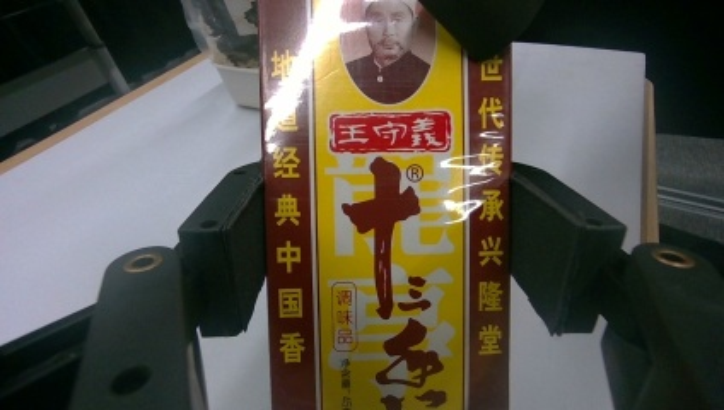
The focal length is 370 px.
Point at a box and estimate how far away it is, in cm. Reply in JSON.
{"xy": [385, 113], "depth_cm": 8.2}
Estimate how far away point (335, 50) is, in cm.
8.2
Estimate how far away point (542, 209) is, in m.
0.070
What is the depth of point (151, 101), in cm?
43.3
